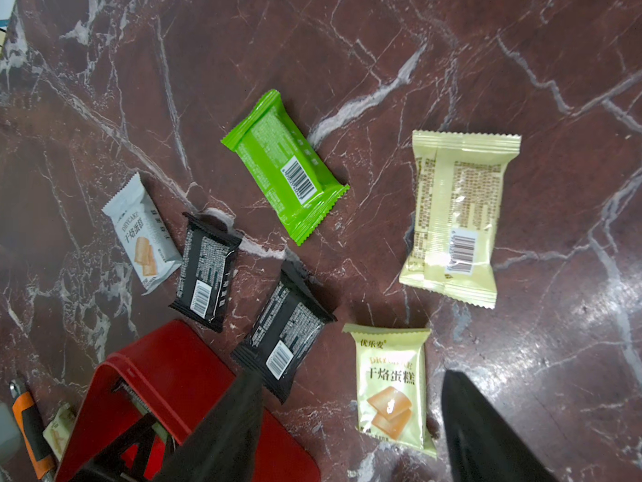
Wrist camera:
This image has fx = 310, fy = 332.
To switch this shot from landscape to portrait, suppose you rotate it a quarter turn to the right, clockwise. Would the green packet located at [300, 188] then sit below or above the cream packet located at [141, 230]?
A: below
B: above
A: below
Scanning the photo from right to left, which object comes up first: the green packet located at [300, 188] or the cream packet located at [141, 230]?
A: the green packet
B: the cream packet
A: the green packet
